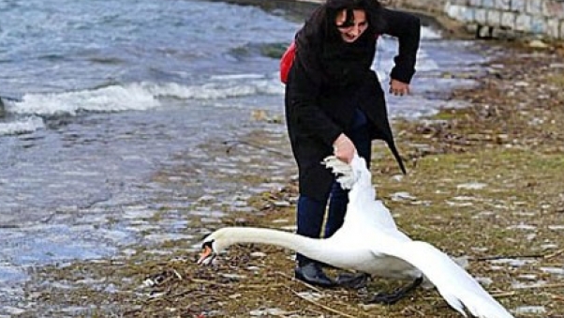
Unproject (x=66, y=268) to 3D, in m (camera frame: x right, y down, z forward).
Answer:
(-1.12, 0.57, 6.70)

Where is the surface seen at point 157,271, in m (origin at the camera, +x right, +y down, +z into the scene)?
(-0.63, 0.57, 6.52)

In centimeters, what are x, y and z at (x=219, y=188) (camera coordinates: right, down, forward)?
(-45, 21, 929)

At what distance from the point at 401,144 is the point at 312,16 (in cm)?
557

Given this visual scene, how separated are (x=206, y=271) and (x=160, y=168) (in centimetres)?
374

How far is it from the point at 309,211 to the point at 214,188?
3.27 m

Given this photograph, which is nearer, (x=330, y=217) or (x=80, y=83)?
(x=330, y=217)

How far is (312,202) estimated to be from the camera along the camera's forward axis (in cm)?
608

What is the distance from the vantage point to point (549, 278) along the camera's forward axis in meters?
6.15

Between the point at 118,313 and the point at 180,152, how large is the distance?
518 centimetres

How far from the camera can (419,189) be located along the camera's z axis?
868 cm

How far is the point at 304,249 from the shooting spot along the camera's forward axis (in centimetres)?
572

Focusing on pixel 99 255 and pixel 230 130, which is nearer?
pixel 99 255

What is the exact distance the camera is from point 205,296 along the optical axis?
19.4 ft

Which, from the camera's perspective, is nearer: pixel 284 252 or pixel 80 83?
pixel 284 252

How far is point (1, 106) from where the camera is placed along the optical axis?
13358 millimetres

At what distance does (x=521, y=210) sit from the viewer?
25.4 ft

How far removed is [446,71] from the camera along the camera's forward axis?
1853 cm

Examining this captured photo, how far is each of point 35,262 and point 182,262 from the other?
0.81 m

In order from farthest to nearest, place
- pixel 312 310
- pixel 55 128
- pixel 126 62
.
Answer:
pixel 126 62 → pixel 55 128 → pixel 312 310

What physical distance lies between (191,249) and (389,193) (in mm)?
1900

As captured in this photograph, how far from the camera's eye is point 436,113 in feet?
45.0

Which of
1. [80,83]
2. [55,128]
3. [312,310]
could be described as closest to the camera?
[312,310]
